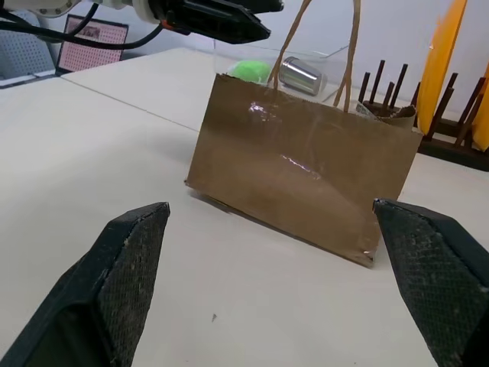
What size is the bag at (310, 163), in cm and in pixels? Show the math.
Physical size ≈ 19.2 cm
Edge pixels: (202, 124), (398, 195)
Size in the image = sqrt((398 - 202)^2 + (195 - 124)^2) = 208 px
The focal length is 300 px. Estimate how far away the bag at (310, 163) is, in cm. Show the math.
Distance from the camera = focal length * physical size / size in the image = 300 * 19.2 / 208 = 27.7 cm
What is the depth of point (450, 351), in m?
0.07
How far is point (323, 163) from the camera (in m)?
0.27
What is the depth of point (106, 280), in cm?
6.0
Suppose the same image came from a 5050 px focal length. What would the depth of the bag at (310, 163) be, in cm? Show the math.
Distance from the camera = focal length * physical size / size in the image = 5050 * 19.2 / 208 = 466.2 cm
